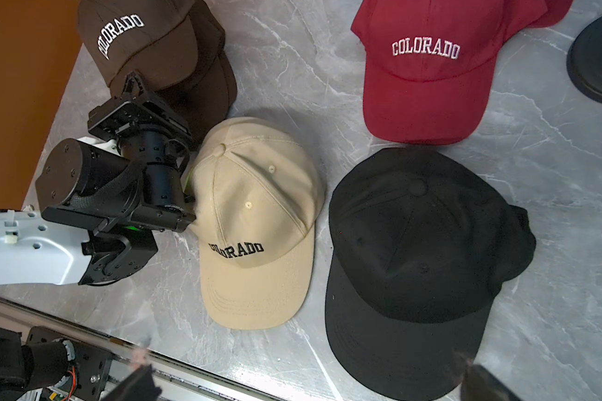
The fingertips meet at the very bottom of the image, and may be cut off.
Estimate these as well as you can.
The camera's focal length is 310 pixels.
**How much reach is still needed along the approach axis to get level with the beige cap at (258, 204)? Tell me briefly.**
26.6 cm forward.

**How much left-right adjustment before the fingers are lined up with the black cap at (416, 261)? Tell me briefly.**
It comes to 9.4 cm to the right.

**what's the forward distance to the black cap at (416, 261) from the fingertips along the gripper's axis
Tell me briefly.**
Roughly 16.4 cm ahead of the tips.

**In the left-right direction, how far is the beige cap at (258, 204) from the fingers? Tell me briefly.**
Estimate: 6.1 cm to the left.

